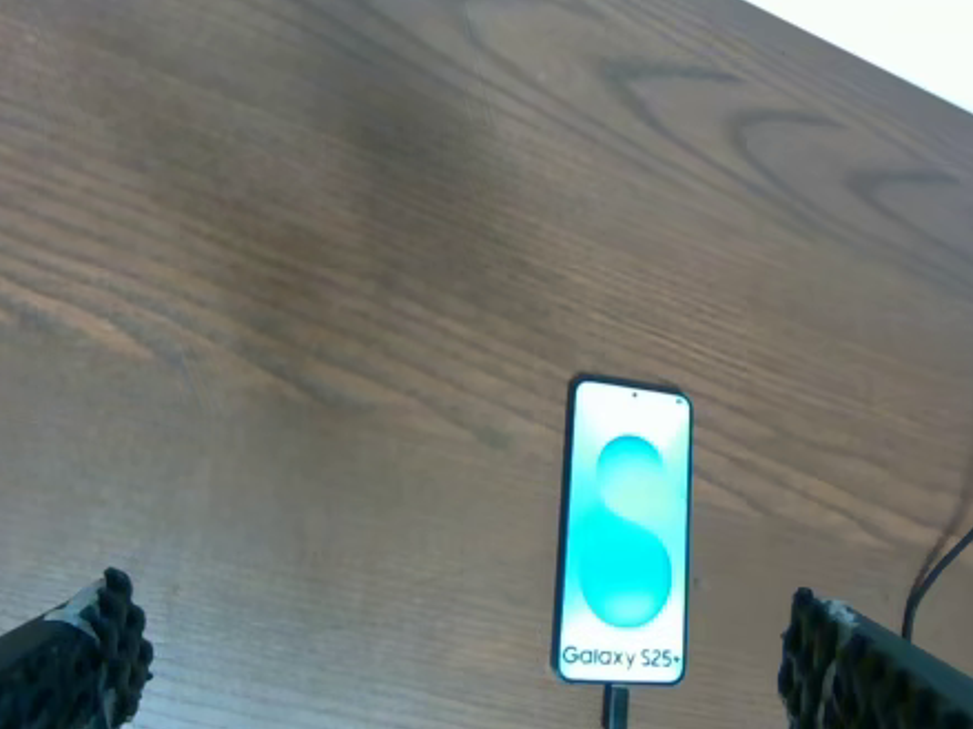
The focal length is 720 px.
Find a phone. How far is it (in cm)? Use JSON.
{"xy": [623, 548], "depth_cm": 38.4}
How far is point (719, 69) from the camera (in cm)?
47.8
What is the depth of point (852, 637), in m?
0.086
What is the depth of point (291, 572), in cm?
33.4
